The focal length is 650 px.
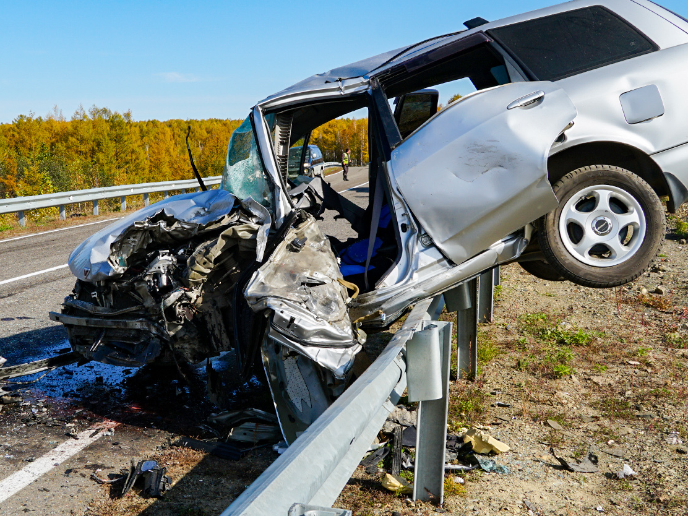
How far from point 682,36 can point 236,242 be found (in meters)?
3.07

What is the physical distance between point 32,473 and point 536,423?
10.1 ft

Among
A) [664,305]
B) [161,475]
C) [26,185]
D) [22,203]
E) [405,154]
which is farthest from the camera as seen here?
[26,185]

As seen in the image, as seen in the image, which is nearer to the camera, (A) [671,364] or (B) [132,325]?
(B) [132,325]

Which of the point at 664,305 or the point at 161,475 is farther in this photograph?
the point at 664,305

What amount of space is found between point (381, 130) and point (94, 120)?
6720 centimetres

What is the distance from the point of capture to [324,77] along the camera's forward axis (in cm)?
468

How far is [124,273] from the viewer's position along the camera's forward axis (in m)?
4.43

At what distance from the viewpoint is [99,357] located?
4.39 meters

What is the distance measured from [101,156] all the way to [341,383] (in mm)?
62127

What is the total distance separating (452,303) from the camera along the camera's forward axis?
462 cm

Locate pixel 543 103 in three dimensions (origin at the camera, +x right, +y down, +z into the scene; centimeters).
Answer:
(115, -91, 407)

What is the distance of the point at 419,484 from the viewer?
3.19 m

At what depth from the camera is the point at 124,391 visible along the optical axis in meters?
4.79

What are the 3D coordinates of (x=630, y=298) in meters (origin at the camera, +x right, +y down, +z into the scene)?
(3.01, 0.44, 7.46)

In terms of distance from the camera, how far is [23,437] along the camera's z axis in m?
3.89

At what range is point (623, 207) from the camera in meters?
4.43

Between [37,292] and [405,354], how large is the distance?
21.2 ft

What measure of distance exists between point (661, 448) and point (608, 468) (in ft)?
1.44

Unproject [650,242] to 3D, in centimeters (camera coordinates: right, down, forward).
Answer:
(187, -9, 436)

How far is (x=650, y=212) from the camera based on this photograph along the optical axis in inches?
171

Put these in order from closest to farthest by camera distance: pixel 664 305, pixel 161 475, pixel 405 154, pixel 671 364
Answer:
pixel 161 475, pixel 405 154, pixel 671 364, pixel 664 305

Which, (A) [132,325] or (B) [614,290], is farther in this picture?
(B) [614,290]
